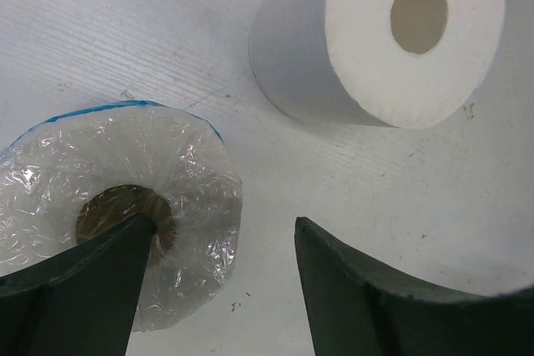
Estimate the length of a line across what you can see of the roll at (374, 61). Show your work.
Real size ≈ 14.4 cm
Opposite edges: (251, 61), (491, 61)
Size in the image = 491 - 251 = 240 px
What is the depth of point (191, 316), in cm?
28.0
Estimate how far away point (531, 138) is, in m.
0.344
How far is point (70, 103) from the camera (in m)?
0.222
